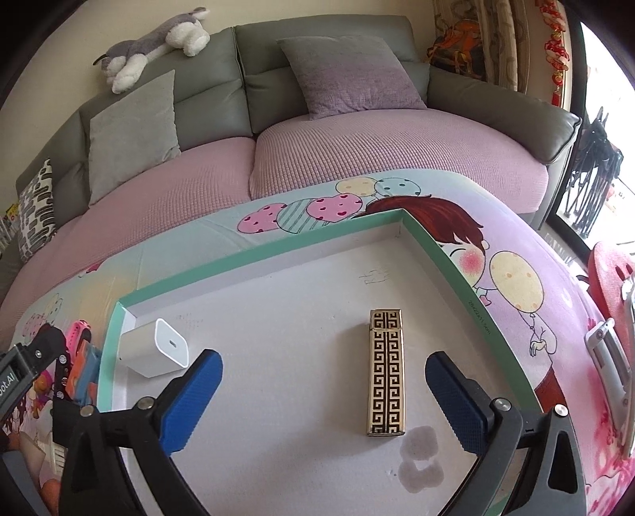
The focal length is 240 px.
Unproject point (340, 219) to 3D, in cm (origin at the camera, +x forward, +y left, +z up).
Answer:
(24.3, -1.9, 6.2)

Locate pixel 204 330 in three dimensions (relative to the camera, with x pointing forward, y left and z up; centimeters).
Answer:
(18.0, 9.5, -4.0)

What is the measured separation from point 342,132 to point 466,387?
0.519 meters

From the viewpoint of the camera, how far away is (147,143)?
524mm

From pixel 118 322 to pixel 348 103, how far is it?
2.425 feet

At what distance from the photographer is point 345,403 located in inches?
5.27

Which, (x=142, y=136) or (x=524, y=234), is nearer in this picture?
(x=524, y=234)

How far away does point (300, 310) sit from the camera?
0.181 m

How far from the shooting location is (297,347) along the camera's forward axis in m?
0.163

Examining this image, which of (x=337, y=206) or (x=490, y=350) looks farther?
(x=337, y=206)

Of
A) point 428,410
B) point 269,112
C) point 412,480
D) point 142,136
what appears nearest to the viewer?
point 412,480

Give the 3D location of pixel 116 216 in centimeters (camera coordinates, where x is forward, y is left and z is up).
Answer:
(40.4, 47.7, 15.0)

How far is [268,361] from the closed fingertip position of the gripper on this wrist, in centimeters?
5.1

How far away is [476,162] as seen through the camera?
15.07 inches

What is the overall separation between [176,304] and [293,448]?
16.4cm

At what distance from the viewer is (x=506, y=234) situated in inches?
7.81

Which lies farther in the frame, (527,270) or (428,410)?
(527,270)

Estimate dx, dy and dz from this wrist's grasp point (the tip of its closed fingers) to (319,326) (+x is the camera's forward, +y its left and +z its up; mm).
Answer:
(41, 3, 4)

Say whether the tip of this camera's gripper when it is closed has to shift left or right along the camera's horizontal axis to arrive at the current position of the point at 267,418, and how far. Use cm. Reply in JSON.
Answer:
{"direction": "left", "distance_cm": 3.5}

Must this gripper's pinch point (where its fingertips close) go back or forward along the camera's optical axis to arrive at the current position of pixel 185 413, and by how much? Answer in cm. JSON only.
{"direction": "back", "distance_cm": 6.0}

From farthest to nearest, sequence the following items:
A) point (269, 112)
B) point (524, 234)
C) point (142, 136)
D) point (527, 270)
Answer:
point (269, 112)
point (142, 136)
point (524, 234)
point (527, 270)

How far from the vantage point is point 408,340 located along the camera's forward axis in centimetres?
15.4

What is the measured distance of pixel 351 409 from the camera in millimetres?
131

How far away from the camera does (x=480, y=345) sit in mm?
134

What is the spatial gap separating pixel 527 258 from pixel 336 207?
0.213 m

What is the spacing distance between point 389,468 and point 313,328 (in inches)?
4.24

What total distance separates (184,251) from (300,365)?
0.202 meters
